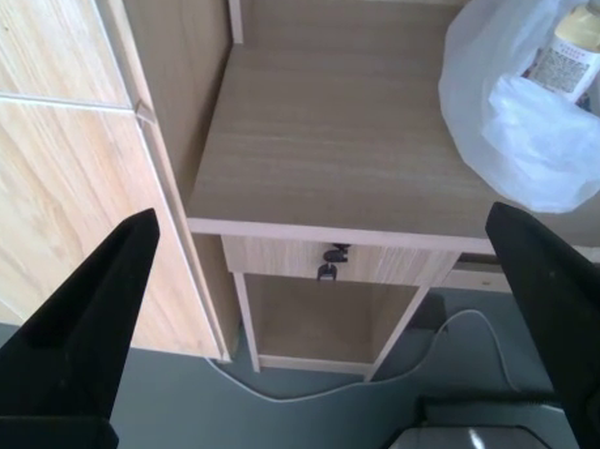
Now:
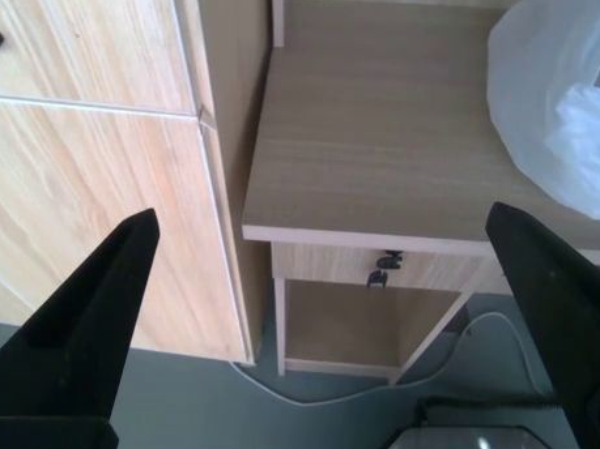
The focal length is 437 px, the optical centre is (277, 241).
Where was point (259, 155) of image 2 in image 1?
[209, 150]
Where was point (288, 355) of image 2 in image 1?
[261, 352]
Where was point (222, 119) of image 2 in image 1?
[170, 112]
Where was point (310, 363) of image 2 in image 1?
[285, 360]
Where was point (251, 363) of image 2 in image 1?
[227, 359]
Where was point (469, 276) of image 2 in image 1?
[420, 269]
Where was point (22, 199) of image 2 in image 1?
out of view
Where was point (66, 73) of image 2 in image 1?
[1, 67]
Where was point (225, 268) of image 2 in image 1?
[185, 262]
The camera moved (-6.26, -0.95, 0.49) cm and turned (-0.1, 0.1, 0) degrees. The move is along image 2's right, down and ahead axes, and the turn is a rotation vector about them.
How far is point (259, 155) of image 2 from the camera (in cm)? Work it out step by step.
Same point in image 1: (209, 150)
Lens distortion: small
Without the rotation = (209, 150) rotated by (0.1, -0.1, 0) degrees = (208, 149)
Parallax in x = 208 - 259 = -51 px
Pixels from centre = 208 - 277 = -69 px
Depth = (focal length * move right - pixels from centre * move ahead) / parallax = (437 * (-6.26) - (-69) * 0.49) / (-51) = (-2735.62 - (-33.81)) / (-51) = -2701.81 / (-51) = 53.0 cm
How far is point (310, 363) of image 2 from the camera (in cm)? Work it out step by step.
Same point in image 1: (285, 360)
Lens distortion: small
Without the rotation = (285, 360) rotated by (0.1, -0.1, 0) degrees = (284, 359)
Parallax in x = 284 - 310 = -26 px
Pixels from centre = 284 - 277 = 7 px
Depth = (focal length * move right - pixels from centre * move ahead) / parallax = (437 * (-6.26) - 7 * 0.49) / (-26) = (-2735.62 - 3.43) / (-26) = -2739.05 / (-26) = 105.3 cm
